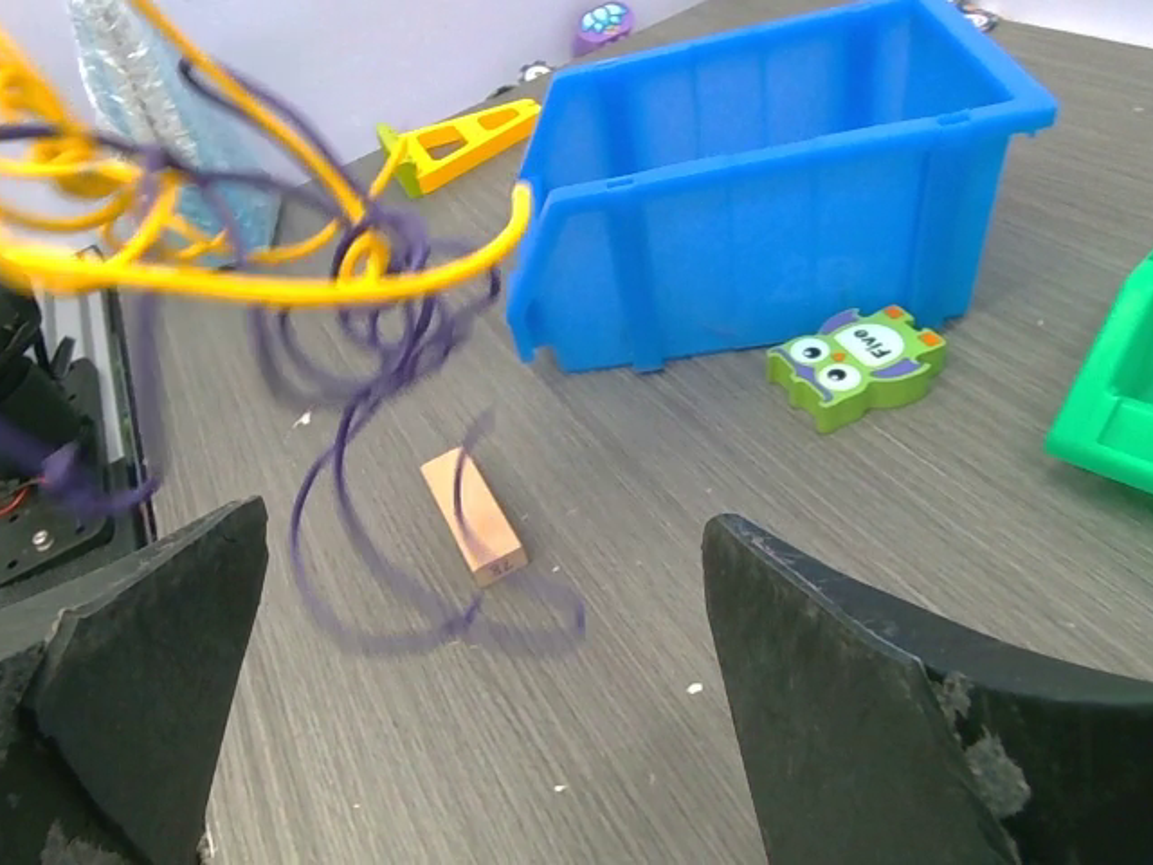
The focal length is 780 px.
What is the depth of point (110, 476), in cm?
46.9
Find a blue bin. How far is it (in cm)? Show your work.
Pixel: (764, 161)
Edge pixels: (532, 222), (1005, 147)
Span in pixels = √((1005 − 532)² + (222 − 147)²) = 479 px
Real span ≈ 20.0 cm
Depth = focal length × real span ÷ span in pixels = 780 × 20.0 ÷ 479 = 32.6 cm
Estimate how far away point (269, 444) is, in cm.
45.9
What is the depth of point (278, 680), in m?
0.343
